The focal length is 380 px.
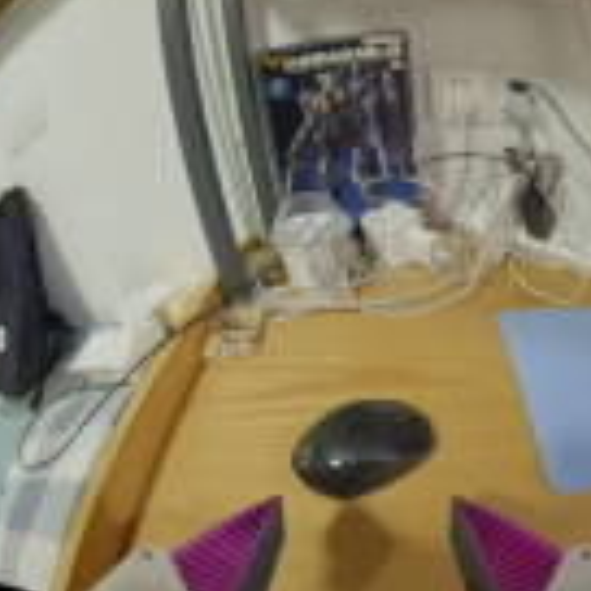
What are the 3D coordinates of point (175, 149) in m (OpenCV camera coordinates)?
(-0.218, -0.261, 0.615)

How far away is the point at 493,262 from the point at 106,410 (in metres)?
0.507

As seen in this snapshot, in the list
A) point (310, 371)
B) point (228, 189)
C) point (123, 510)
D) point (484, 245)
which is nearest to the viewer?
point (123, 510)

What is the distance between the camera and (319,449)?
0.237m

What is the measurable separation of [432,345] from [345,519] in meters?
0.186

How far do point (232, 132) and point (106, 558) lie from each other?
565mm

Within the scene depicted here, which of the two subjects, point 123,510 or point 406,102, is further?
point 406,102

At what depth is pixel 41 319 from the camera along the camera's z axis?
0.761m

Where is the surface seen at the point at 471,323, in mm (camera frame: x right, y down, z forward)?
(175, 25, 352)

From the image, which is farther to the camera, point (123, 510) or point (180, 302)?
point (180, 302)

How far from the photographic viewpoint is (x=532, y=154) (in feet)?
1.404

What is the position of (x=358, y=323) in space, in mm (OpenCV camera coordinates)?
(65, 29, 393)

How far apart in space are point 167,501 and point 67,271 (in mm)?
777

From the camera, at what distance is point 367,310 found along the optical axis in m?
0.408

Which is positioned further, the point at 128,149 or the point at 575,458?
the point at 128,149

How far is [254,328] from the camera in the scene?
16.00 inches

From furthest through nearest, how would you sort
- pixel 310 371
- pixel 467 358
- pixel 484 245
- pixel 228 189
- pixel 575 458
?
1. pixel 228 189
2. pixel 484 245
3. pixel 310 371
4. pixel 467 358
5. pixel 575 458

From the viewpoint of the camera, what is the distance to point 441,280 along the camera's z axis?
0.428 metres

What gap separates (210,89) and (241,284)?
327 millimetres

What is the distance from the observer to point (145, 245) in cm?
74.1

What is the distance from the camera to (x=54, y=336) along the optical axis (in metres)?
0.769

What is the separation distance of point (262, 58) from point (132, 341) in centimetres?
43.7

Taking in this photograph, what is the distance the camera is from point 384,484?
0.229 meters
